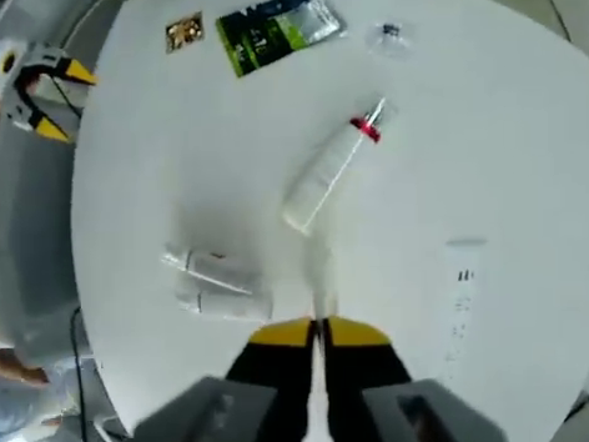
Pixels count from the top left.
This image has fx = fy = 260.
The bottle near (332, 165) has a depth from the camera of 268mm.
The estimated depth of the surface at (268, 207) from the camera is 294mm.
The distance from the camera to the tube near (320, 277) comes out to 294mm.
